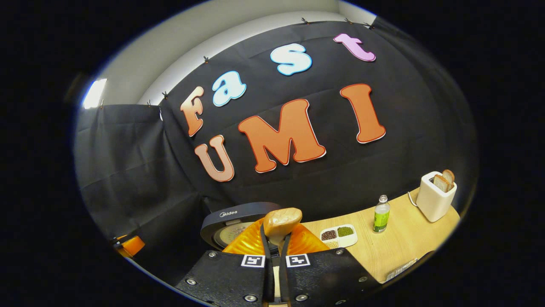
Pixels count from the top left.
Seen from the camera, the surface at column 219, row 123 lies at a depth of 29.4 in.
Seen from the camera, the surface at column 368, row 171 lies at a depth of 22.3 in.
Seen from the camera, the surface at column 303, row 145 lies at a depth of 24.9 in.
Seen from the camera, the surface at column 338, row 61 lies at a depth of 18.3 in.
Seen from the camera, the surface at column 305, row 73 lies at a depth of 21.2 in.
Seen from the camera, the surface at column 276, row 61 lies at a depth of 21.9 in.
